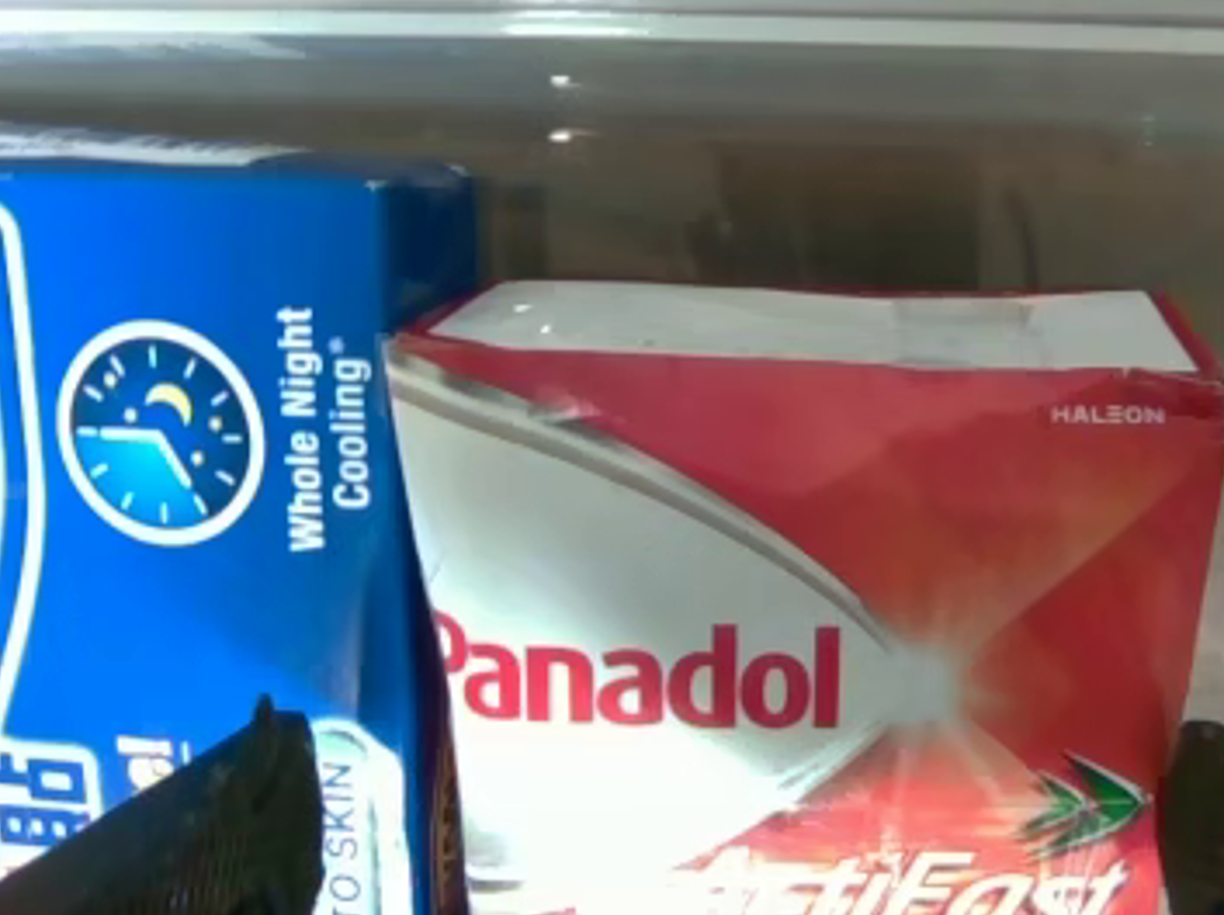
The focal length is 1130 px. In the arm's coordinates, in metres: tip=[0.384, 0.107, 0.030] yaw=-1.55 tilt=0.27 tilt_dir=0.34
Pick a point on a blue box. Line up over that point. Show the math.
Blue box: pixel (29, 525)
Going straight down, the gripper lands at: (737, 806)
Error right in the image ≈ -0.067 m
Error up in the image ≈ 0.020 m
Image right, in the arm's axes = (cos(yaw), sin(yaw)) = (cos(-1.55), sin(-1.55)) = (0.021, -1.000)
Image up, in the arm's axes = (-sin(yaw), cos(yaw)) = (1.000, 0.021)
Move = error right × image right + error up × image up = -0.067 × (0.021, -1.000) + 0.020 × (1.000, 0.021) = (0.019, 0.067) m
New position = tip + move = (0.384, 0.107) + (0.019, 0.067) = (0.403, 0.174) m
Length of the move = √(0.019² + 0.067²) = 0.070 m
Lined up before the move (within 0.02 m)? 0.070 ≥ 0.02, so no
